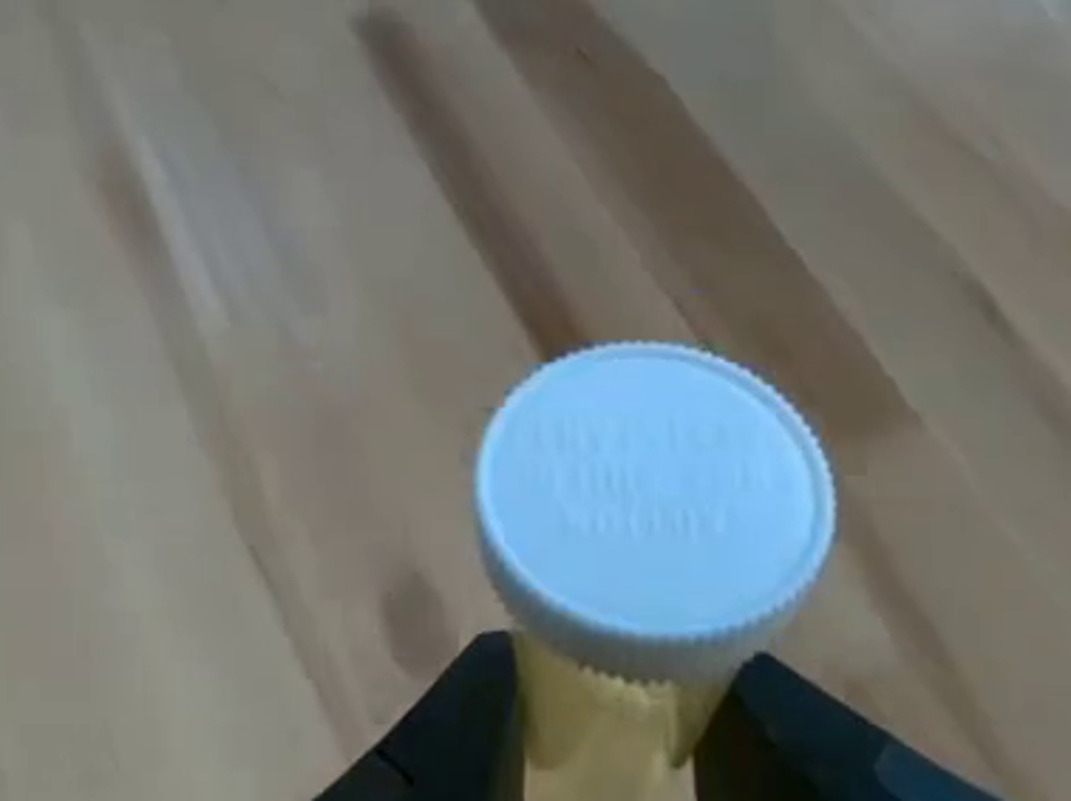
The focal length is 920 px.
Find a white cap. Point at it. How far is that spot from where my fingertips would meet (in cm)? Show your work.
Where the fingertips would meet: pixel (613, 666), depth: about 10.9 cm
White cap: pixel (653, 485), depth: about 6.6 cm
Forward = object depth - fingertip depth = 6.6 - 10.9 = -4.3 cm
Right of the fingertips: about -0.1 cm
Down from the fingertips: about -2.0 cm
Straight-line distance = sqrt(forward^2 + right^2 + down^2) = sqrt((-4.3)^2 + (-0.1)^2 + (-2.0)^2) = 4.7 cm
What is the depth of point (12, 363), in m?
0.275
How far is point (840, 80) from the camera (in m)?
0.312
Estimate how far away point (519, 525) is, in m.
0.065
